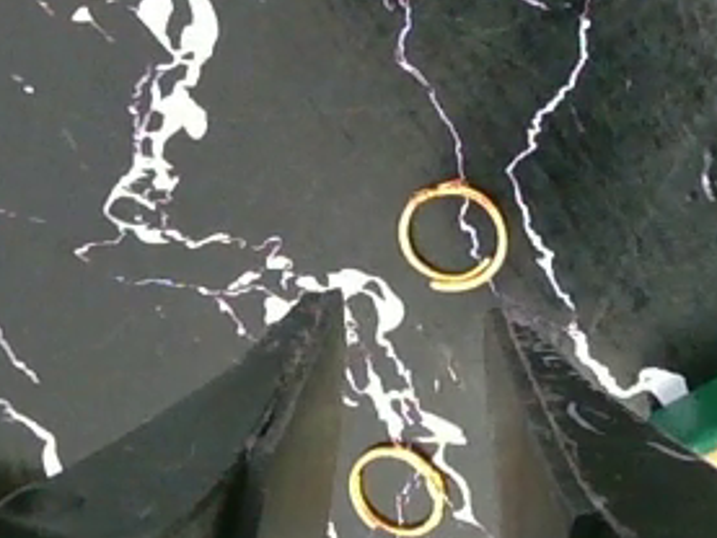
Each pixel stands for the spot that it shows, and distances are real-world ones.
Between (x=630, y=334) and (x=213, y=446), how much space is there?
0.121 m

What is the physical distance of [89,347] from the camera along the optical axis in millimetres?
239

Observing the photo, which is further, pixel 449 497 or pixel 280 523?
pixel 449 497

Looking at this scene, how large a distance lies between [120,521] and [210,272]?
15.2cm

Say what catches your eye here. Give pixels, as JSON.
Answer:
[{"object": "gold ring", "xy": [399, 487]}]

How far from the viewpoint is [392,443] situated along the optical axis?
0.218 m

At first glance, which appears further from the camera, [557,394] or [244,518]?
[557,394]

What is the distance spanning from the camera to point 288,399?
0.103 meters

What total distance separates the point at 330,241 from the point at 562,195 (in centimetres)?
5.0

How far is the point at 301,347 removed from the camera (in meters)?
0.120

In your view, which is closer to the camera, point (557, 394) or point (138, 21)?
point (557, 394)

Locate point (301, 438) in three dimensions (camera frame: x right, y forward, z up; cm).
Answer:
(-0.5, 10.2, -1.7)

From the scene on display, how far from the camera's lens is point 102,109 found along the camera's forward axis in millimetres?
220

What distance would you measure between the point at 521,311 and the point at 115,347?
96 millimetres

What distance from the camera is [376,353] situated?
213mm

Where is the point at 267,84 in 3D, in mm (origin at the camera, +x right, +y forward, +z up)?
(-18, 204, 38)

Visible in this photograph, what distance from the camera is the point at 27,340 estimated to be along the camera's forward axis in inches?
9.65

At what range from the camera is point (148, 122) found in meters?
0.216
